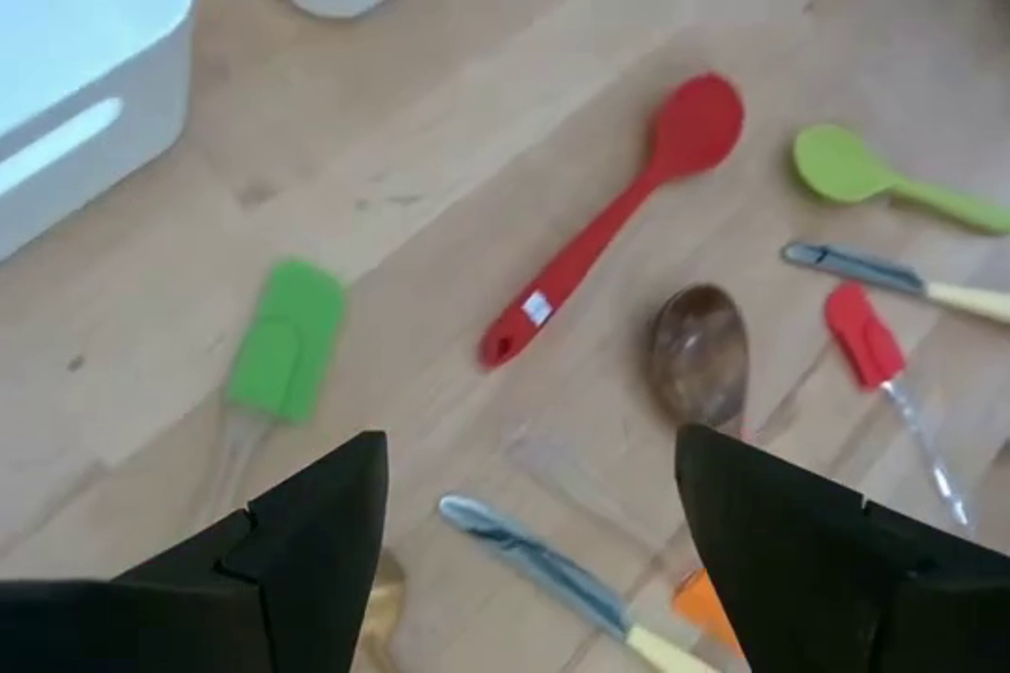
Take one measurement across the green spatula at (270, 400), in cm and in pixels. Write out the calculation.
Physical size ≈ 3.3 cm
Edge pixels: (226, 384), (308, 415)
Size in pixels = √((308 - 226)² + (415 - 384)²) = 88 px
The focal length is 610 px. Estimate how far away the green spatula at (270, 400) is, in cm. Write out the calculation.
Distance = focal length · physical size / size in pixels = 610 · 3.3 / 88 = 22.9 cm
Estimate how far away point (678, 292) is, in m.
0.307
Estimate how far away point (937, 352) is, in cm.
36.9
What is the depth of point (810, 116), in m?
0.352
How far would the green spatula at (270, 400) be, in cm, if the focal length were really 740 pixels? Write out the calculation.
Distance = focal length · physical size / size in pixels = 740 · 3.3 / 88 = 27.8 cm
